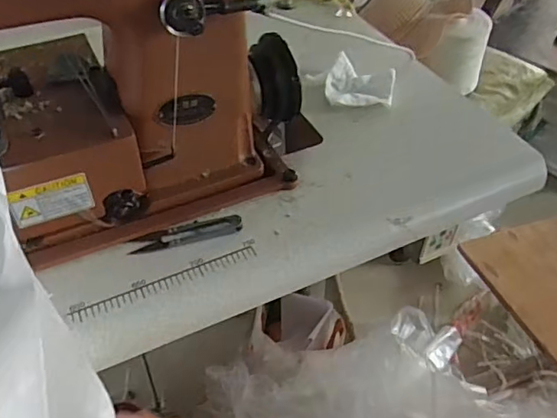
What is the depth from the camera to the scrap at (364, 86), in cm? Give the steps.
Edge pixels: (325, 78), (395, 78)
Real span parallel to the image plane ≈ 8.7 cm
Span in pixels = 395 - 325 = 70 px
Focal length ≈ 520 px
Depth = focal length * real span / span in pixels = 520 * 8.7 / 70 = 64.6 cm
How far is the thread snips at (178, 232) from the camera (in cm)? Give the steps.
Edge pixels: (129, 253), (242, 227)
Real span parallel to the image plane ≈ 10.7 cm
Span in pixels = sqrt((242 - 129)^2 + (253 - 227)^2) = 116 px
Depth = focal length * real span / span in pixels = 520 * 10.7 / 116 = 48.0 cm
